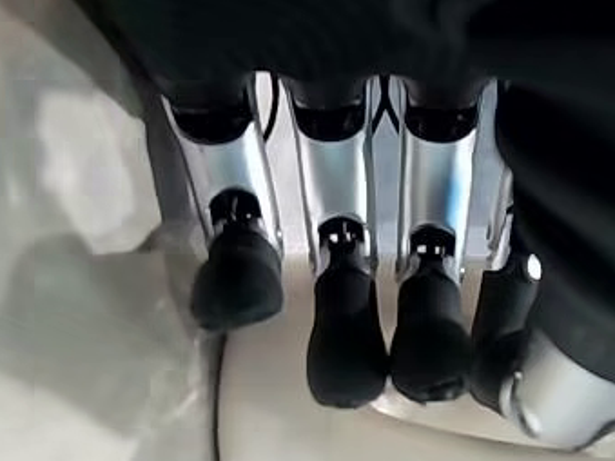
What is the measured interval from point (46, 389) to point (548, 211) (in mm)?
98

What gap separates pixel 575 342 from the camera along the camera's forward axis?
0.08 metres

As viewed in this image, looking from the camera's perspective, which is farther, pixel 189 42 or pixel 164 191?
pixel 164 191

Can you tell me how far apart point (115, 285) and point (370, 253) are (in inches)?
2.53

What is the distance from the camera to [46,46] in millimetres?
112

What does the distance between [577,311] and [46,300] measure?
94mm

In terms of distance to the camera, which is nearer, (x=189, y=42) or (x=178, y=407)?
(x=189, y=42)

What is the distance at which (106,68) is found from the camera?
0.13 meters

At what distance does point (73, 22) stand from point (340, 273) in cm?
7.5

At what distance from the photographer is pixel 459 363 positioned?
11.9 centimetres

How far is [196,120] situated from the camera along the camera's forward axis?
0.419 ft

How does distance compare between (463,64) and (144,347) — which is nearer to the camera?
(463,64)

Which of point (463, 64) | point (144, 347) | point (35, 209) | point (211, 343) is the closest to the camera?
point (463, 64)

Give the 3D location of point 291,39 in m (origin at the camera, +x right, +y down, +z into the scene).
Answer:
(-0.002, -0.025, 0.080)

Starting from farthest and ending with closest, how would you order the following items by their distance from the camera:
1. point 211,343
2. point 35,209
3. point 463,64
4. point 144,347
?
point 211,343
point 144,347
point 35,209
point 463,64

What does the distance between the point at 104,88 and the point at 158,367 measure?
70mm

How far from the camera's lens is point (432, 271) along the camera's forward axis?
0.14 m

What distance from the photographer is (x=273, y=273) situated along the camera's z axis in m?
0.13

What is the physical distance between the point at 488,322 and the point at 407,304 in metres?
0.02

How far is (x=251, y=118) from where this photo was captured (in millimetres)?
132

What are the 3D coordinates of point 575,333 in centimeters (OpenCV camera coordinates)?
(3.8, 1.4, 7.5)

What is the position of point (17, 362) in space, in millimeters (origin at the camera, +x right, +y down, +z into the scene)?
(-50, 24, 106)

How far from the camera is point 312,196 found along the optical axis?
0.487ft
